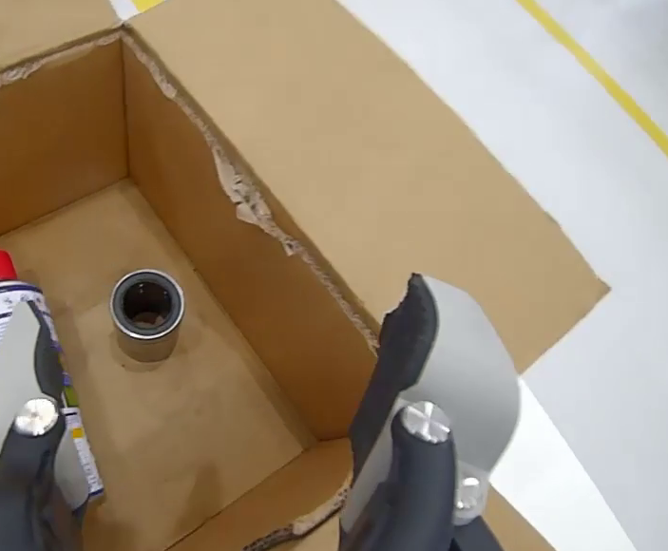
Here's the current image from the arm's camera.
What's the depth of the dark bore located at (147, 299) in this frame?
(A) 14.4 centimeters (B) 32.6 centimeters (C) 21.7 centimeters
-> B
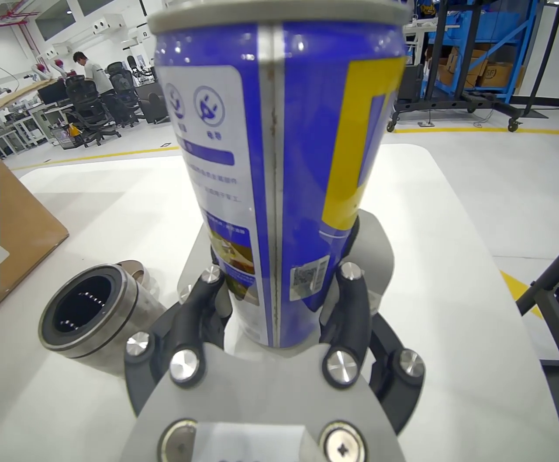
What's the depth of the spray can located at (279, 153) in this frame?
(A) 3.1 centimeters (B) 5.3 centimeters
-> B
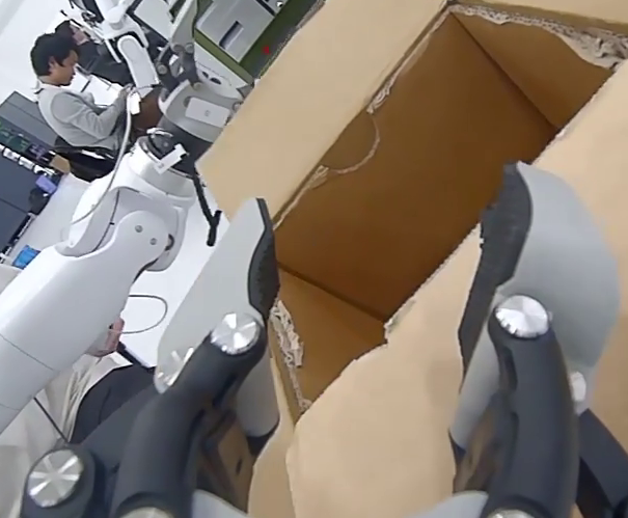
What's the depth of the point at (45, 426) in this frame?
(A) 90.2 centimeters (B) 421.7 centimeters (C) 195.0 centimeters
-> A
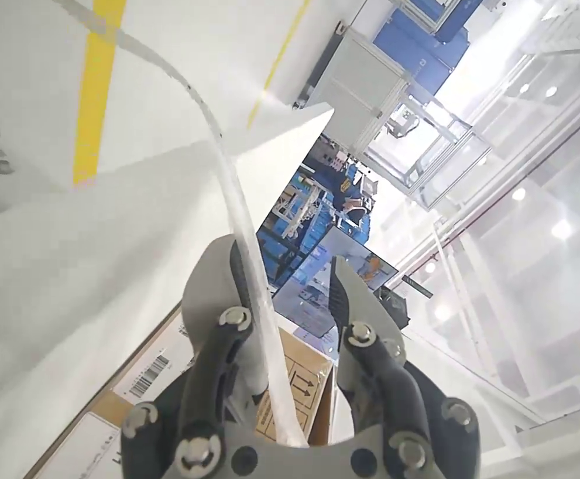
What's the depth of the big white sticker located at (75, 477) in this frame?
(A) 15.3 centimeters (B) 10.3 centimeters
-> A
